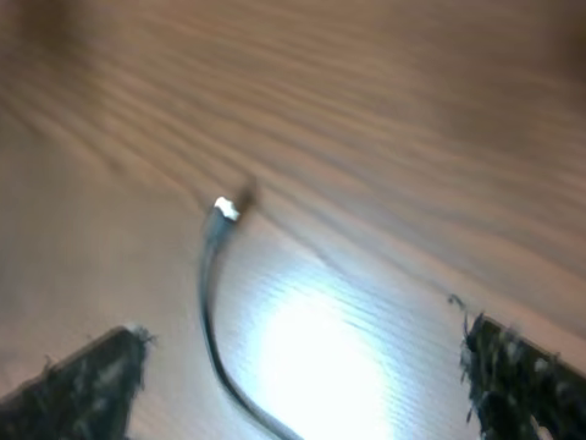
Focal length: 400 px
Measured from the camera, is point (285, 331) farther than point (481, 246)? Answer: yes
Distance, point (82, 98) to point (119, 301) (inches)? Reply in plain English. Answer: They're about 6.1 inches apart.
What distance separates point (322, 127) from the camera (inches)? Reply in plain English. Answer: I'd say 8.8 inches.
